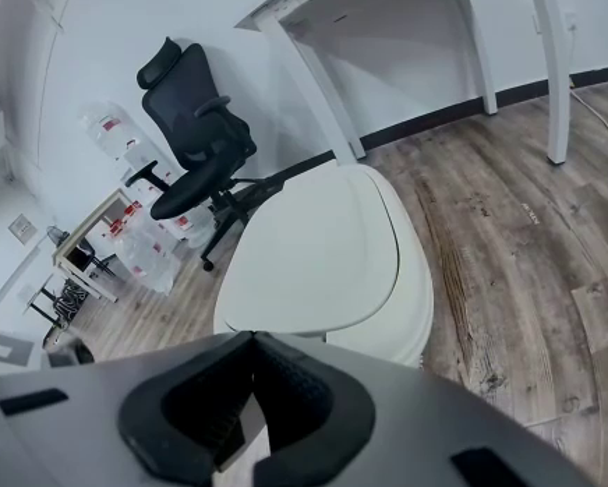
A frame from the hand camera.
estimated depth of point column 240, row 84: 93.6 cm
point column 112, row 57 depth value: 71.8 cm
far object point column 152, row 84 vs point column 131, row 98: point column 131, row 98
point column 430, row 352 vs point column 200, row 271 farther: point column 200, row 271
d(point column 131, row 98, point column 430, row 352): 201.2 cm
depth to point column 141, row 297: 128.7 cm
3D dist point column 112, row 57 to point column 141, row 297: 180.5 cm
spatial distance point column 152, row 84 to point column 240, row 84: 54.1 cm
